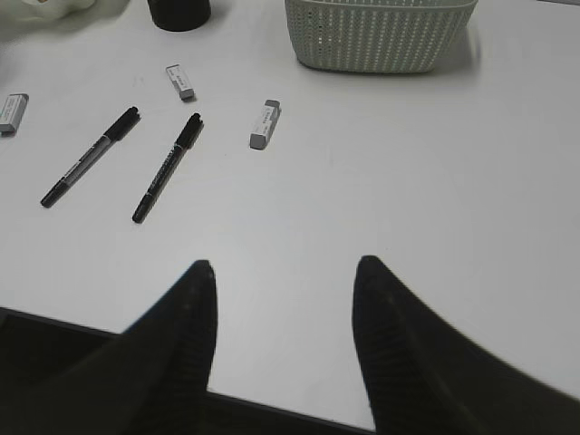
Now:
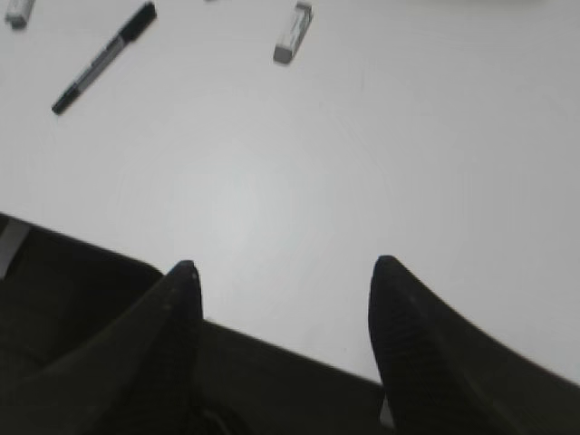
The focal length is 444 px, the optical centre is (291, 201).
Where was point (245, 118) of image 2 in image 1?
[227, 197]
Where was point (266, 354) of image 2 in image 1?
[267, 421]
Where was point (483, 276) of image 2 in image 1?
[461, 321]
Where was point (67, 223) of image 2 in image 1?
[57, 309]
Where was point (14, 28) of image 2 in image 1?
[3, 135]
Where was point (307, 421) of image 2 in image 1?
out of view
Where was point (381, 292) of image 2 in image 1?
on the gripper
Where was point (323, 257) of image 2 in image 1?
[312, 318]
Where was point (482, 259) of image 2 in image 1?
[458, 305]
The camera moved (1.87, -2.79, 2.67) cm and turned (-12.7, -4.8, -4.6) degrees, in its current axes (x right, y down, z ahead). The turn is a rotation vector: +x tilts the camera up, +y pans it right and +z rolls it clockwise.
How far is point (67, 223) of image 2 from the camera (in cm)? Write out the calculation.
In image 1: (57, 309)
Lens distortion: small
Corrected for the turn = (57, 309) rotated by (12.7, 4.8, 4.6) degrees = (104, 190)
Parallax in x = 104 - 67 = 37 px
Pixels from centre = 104 - 291 = -187 px
Depth = (focal length · move right - pixels from centre · move ahead) / parallax = (444 · 1.87 - (-187) · 2.67) / 37 = (830.28 - (-499.29)) / 37 = 1329.57 / 37 = 35.9 cm
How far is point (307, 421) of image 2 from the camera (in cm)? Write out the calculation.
In image 1: out of view, so can't triangulate
Depth ≈ 31.1 cm
